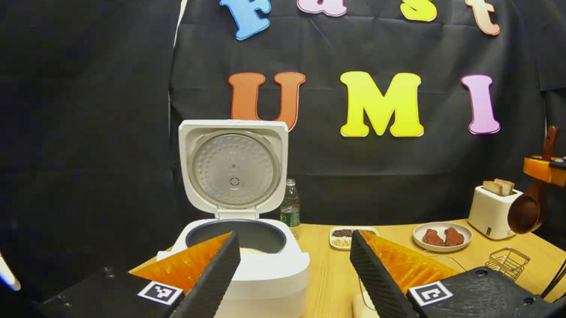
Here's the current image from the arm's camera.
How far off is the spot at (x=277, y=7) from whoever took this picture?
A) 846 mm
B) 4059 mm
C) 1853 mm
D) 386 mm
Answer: A
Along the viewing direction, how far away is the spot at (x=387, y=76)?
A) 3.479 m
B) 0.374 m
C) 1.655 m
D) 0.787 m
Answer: D
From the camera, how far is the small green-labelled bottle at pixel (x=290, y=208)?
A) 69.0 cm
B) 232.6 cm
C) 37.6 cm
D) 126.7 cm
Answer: A
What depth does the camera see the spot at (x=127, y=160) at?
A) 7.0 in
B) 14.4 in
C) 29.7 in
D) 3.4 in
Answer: C
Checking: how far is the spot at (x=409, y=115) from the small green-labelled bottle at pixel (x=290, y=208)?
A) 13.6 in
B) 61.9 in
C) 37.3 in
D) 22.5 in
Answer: D
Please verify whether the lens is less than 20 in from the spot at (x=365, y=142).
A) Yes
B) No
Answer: B
